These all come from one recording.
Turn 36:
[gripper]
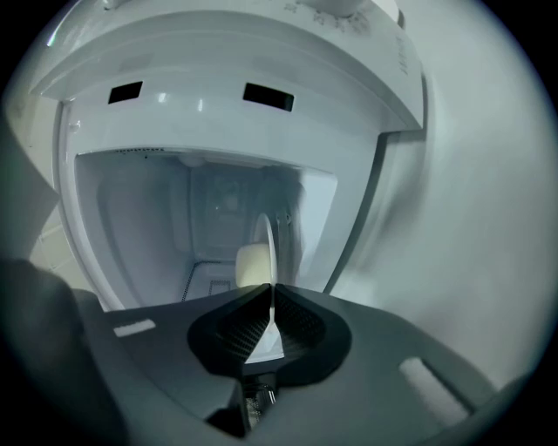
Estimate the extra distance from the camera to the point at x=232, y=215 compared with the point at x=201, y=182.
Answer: 1.9 in
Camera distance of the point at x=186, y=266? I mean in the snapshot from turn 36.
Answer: 11.4 in
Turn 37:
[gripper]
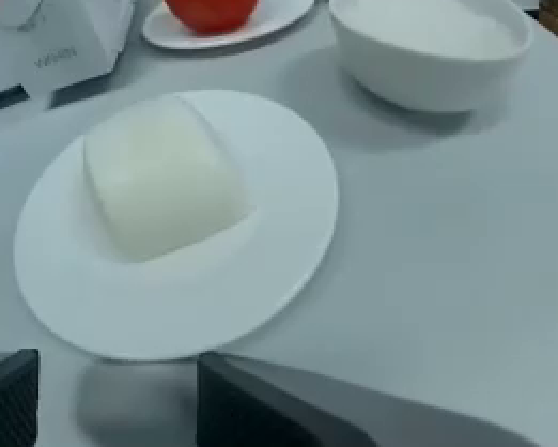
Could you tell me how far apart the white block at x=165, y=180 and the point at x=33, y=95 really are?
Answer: 7.1 in
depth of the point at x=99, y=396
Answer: 4.1 in
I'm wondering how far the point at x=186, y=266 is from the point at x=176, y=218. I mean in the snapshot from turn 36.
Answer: 5.0 in
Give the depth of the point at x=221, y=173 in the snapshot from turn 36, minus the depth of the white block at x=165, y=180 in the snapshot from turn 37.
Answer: 6.8 in
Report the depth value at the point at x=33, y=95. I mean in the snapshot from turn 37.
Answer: 7.4 in
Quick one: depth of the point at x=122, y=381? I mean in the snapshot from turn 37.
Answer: 4.3 in
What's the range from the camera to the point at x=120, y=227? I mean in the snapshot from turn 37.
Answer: 4.6 in
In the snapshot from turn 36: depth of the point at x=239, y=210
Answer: 13.3 in
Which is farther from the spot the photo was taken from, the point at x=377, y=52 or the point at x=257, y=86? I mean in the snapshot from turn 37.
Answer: The point at x=257, y=86
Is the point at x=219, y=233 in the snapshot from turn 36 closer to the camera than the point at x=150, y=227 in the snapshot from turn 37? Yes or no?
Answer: No
